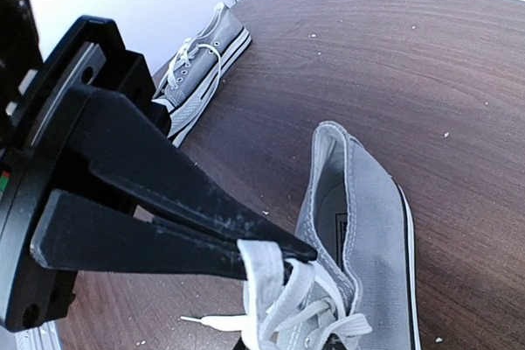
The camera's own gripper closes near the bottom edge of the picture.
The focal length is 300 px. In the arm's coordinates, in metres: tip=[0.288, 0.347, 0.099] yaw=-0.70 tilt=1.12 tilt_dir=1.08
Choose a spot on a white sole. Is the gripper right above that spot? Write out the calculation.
White sole: at (238, 47)
Going straight down, the gripper lands at: (288, 347)
Gap right in the image ≈ -0.102 m
Gap up in the image ≈ 0.418 m
Image right, in the arm's axes = (cos(yaw), sin(yaw)) = (cos(-0.70), sin(-0.70)) = (0.765, -0.644)
Image up, in the arm's axes = (-sin(yaw), cos(yaw)) = (0.644, 0.765)
Move = gap right × image right + gap up × image up = -0.102 × (0.765, -0.644) + 0.418 × (0.644, 0.765) = (0.191, 0.385) m
Target = tip + move = (0.288, 0.347) + (0.191, 0.385) = (0.479, 0.732) m
Distance to move = √(0.191² + 0.385²) = 0.430 m
Lined up (within 0.02 m)? 0.430 ≥ 0.02, so no
